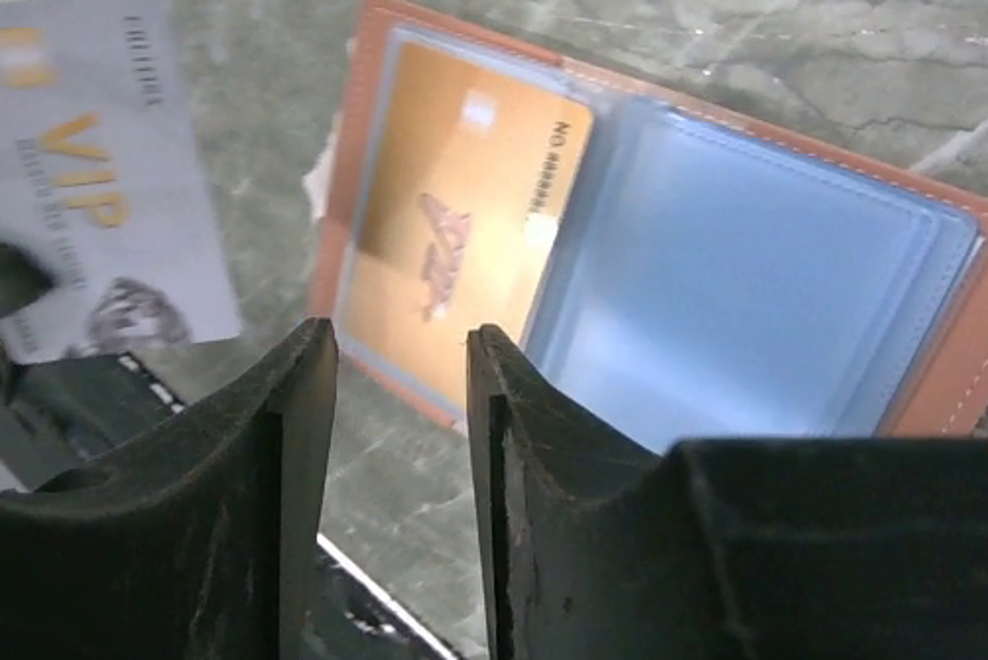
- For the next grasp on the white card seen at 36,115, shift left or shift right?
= left
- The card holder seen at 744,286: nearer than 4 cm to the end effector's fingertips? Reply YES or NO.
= NO
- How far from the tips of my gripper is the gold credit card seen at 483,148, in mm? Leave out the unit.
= 54
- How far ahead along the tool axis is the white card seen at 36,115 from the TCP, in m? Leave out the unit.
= 0.030
